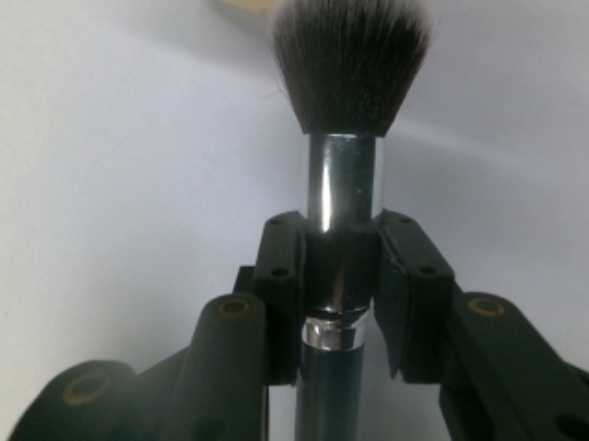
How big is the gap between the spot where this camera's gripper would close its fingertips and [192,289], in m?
0.07

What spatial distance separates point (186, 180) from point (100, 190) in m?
0.04

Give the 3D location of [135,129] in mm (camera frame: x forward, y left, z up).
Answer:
(173, 68, 39)

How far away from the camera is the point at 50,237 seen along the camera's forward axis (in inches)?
6.89

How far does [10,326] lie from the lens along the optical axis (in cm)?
17.3

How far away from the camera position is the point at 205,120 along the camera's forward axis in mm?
166

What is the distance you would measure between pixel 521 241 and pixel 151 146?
0.15 meters

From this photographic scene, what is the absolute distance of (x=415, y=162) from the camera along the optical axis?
0.14 meters

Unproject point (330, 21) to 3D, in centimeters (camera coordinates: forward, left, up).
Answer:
(7.0, -0.6, 3.5)

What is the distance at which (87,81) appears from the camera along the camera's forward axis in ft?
0.60

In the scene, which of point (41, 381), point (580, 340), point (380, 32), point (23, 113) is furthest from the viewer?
point (23, 113)

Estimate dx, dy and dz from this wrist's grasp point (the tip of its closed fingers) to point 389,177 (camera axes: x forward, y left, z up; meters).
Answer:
(0.034, -0.024, 0.022)

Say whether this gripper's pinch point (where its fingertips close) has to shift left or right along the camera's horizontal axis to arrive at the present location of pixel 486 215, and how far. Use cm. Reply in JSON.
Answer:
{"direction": "right", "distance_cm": 5.6}

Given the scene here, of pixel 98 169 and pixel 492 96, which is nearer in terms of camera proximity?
pixel 492 96

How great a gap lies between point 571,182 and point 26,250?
0.713ft

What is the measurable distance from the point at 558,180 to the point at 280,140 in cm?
10.0

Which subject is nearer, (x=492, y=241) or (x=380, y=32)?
(x=380, y=32)

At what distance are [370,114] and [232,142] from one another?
9.7 centimetres

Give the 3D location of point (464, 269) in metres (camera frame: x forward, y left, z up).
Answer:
(0.136, -0.059, -0.017)

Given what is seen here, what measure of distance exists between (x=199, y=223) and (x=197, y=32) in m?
0.08

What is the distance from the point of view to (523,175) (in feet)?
0.45

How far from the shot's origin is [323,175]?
77mm

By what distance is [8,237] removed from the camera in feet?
0.59

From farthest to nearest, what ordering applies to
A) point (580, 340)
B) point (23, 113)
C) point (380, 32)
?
point (23, 113) → point (580, 340) → point (380, 32)

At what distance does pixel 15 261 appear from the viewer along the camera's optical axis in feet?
0.58

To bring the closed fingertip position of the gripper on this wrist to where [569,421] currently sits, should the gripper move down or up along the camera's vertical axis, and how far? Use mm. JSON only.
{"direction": "down", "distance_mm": 17}

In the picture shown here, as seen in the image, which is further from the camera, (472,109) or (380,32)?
(472,109)
